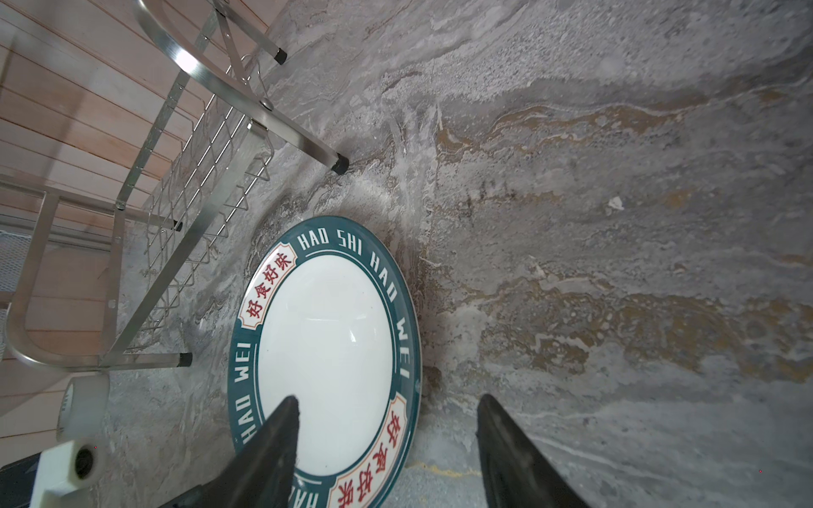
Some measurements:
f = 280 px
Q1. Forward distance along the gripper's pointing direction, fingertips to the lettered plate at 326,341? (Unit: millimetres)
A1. Around 112 mm.

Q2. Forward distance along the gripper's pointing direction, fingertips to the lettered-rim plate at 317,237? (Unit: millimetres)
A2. Around 155 mm.

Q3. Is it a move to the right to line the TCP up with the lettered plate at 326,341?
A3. No.

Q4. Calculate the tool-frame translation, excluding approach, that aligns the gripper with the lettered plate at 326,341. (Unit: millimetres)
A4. Left: 47 mm; down: 78 mm.

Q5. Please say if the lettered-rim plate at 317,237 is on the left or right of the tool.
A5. Left.

